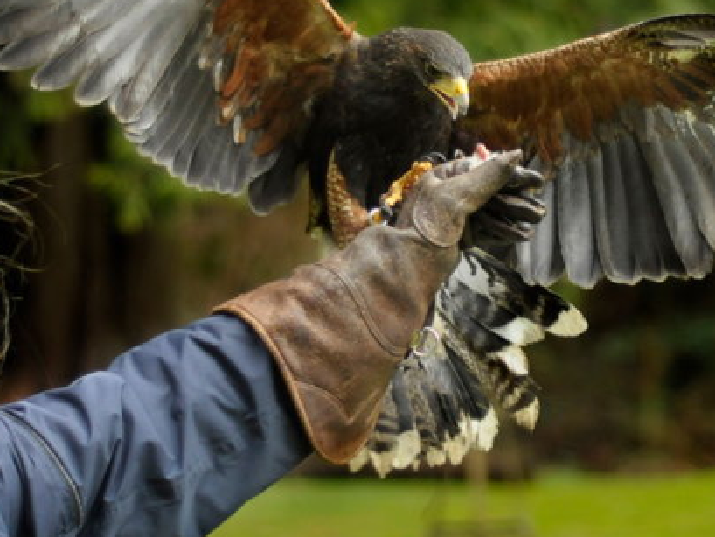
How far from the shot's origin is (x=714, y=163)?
302 cm

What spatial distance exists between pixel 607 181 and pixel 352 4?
5.91 m

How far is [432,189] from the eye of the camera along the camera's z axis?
1.93 m

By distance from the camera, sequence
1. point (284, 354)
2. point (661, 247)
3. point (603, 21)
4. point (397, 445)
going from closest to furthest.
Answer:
1. point (284, 354)
2. point (397, 445)
3. point (661, 247)
4. point (603, 21)

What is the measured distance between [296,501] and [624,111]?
9682mm

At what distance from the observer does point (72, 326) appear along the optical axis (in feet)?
39.7

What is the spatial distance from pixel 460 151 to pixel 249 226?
8.90 metres

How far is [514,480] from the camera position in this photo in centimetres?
1317

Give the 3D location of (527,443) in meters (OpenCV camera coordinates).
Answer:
(1.58, 1.63, 13.91)

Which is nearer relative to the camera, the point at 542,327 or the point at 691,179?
the point at 542,327

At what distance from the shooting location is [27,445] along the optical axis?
1.74 m

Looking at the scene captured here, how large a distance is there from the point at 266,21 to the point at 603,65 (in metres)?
0.76

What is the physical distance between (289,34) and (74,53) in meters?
0.53

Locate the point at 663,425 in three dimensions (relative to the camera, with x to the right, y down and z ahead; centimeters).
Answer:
(306, 158, 1483)

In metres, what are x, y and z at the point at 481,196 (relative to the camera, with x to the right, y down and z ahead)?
(0.16, -0.09, 1.95)

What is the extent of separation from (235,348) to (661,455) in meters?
13.4

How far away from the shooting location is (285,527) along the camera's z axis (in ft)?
36.7

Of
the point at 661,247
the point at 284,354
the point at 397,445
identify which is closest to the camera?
the point at 284,354

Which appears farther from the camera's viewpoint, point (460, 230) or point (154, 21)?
point (154, 21)

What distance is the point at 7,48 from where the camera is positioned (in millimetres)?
2936

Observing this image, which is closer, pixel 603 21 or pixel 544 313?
pixel 544 313

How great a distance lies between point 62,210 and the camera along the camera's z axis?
1174 cm

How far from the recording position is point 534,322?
261 cm
